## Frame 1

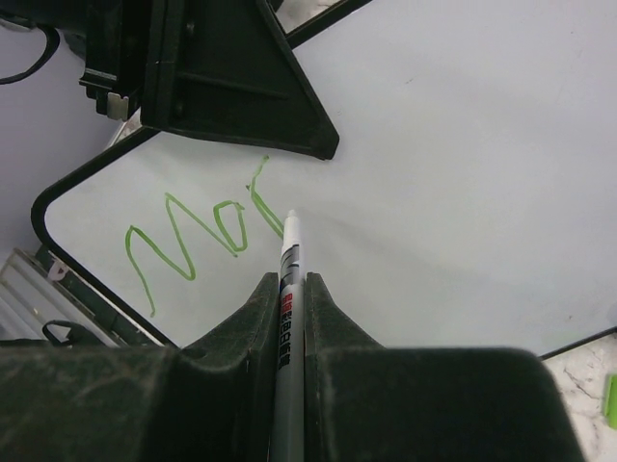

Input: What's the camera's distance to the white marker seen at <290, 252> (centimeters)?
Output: 15.1
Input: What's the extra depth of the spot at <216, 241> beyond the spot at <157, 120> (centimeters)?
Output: 6.3
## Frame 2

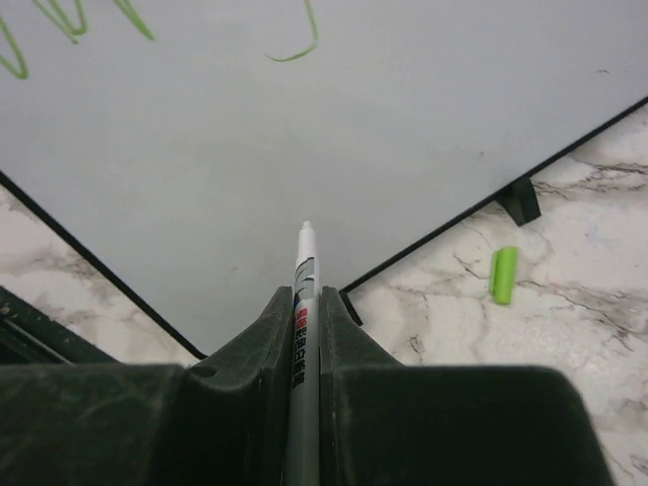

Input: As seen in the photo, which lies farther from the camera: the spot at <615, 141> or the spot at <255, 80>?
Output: spot at <615, 141>
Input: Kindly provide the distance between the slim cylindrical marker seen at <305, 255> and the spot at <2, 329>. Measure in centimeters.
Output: 39.9
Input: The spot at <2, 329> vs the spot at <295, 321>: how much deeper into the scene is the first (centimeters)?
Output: 26.9
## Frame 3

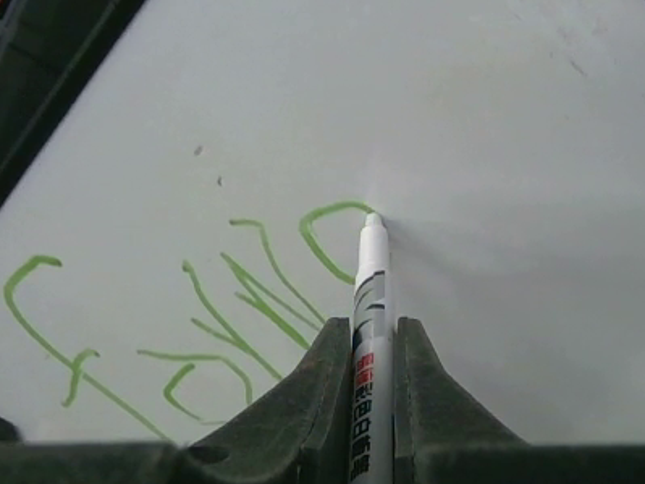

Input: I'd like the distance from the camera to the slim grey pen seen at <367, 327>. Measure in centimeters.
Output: 13.4
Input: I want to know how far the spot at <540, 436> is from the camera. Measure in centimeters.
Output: 23.4
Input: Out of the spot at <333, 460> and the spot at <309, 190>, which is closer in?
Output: spot at <333, 460>
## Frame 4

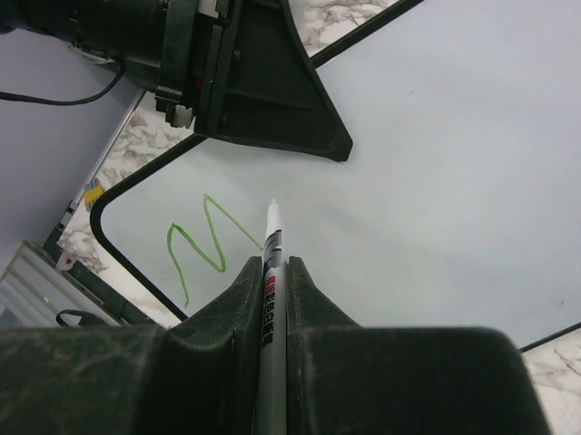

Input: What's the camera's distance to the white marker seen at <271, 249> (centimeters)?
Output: 14.5
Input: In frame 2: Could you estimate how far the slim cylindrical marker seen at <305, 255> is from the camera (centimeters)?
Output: 16.1
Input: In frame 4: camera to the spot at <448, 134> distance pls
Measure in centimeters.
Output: 20.1
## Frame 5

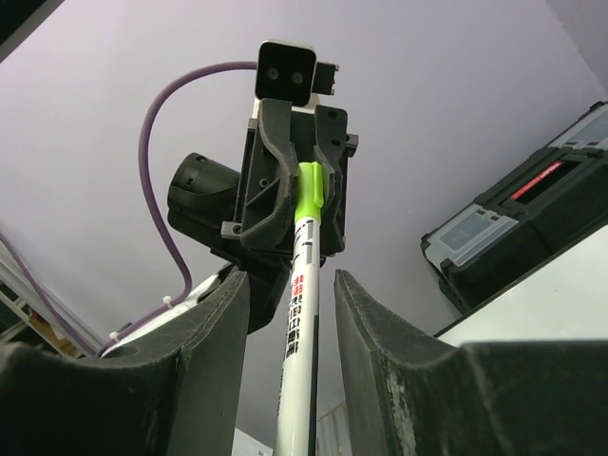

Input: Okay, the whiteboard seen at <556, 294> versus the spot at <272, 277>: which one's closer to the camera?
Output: spot at <272, 277>
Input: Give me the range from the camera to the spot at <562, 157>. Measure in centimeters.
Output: 56.4
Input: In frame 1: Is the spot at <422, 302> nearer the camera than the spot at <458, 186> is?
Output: No
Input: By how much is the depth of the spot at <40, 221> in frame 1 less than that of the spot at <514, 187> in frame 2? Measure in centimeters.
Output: 8.4
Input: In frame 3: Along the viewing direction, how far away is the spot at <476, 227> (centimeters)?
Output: 18.5
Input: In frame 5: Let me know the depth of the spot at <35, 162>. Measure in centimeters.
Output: 67.6
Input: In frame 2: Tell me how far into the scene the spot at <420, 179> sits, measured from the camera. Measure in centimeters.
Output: 27.2
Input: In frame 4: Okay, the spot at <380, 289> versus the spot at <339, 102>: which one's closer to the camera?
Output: spot at <339, 102>
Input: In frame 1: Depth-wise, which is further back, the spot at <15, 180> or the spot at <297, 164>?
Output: spot at <15, 180>
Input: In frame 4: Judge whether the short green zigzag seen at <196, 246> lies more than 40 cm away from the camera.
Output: No
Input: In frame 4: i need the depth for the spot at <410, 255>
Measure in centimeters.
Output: 23.9
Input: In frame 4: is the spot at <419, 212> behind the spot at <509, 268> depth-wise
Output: No
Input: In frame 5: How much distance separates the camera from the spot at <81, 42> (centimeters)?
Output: 63.3
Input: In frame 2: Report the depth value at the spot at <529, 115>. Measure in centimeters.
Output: 27.1
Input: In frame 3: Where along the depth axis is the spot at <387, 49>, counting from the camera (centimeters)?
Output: 16.1
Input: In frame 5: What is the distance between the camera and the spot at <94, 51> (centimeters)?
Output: 63.6
